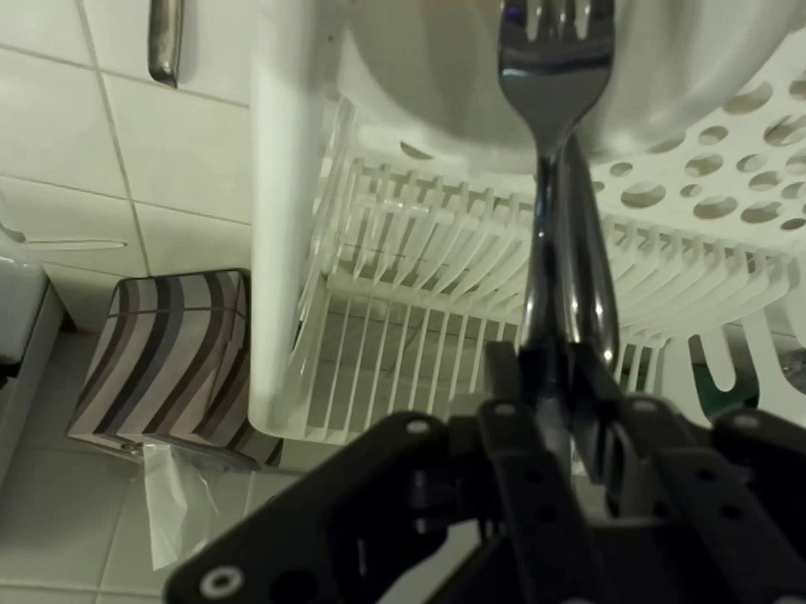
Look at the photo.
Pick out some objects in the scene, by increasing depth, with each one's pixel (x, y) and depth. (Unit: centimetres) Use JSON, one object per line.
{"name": "metal utensil handle", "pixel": [588, 303], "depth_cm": 15.7}
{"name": "white plate", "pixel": [425, 70], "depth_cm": 17.9}
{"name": "metal utensil handle", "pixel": [164, 33], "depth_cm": 28.4}
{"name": "clear plastic bag", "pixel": [184, 516], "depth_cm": 44.1}
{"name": "striped box", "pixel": [170, 361], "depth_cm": 44.9}

